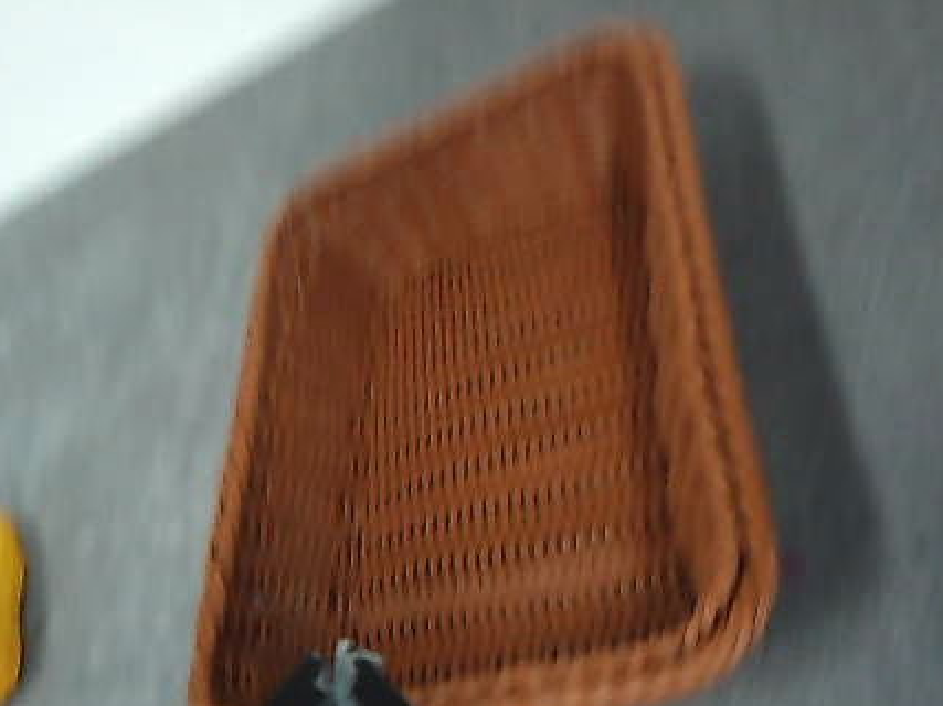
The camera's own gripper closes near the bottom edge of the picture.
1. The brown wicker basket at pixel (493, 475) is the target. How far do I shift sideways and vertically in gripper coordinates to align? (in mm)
56 mm right, then 60 mm down
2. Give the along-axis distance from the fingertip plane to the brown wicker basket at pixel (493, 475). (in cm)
Approx. 23.5 cm
